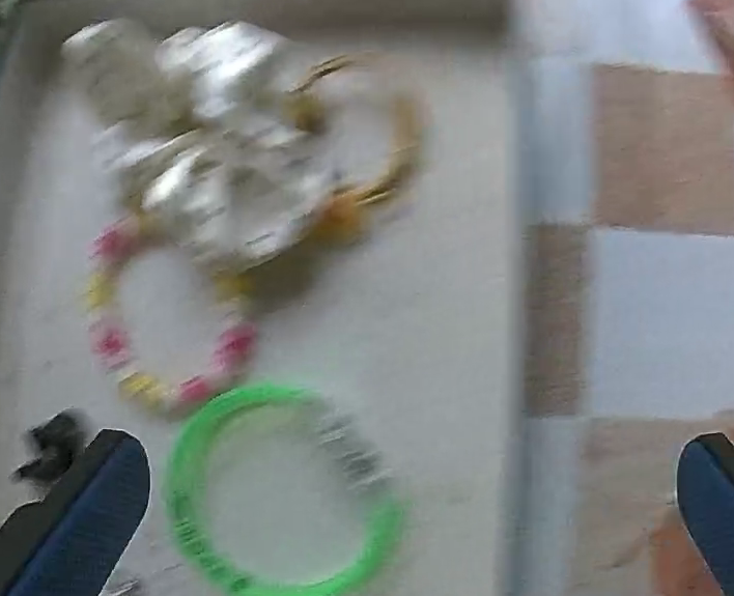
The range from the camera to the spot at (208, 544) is 209mm.
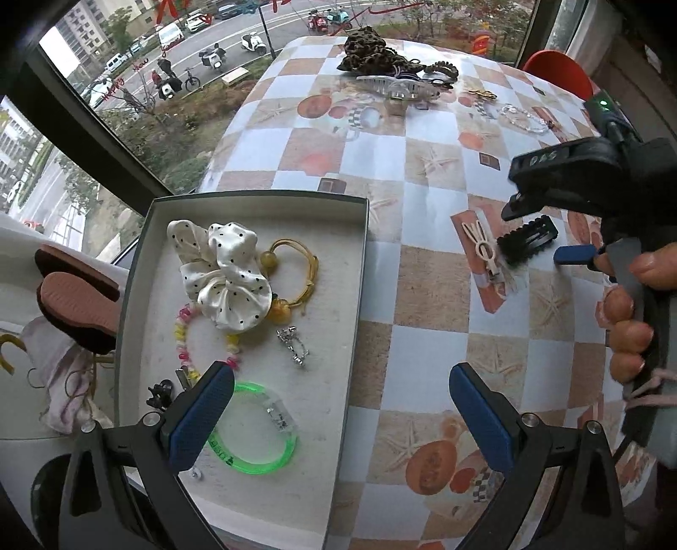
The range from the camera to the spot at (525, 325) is 187mm.
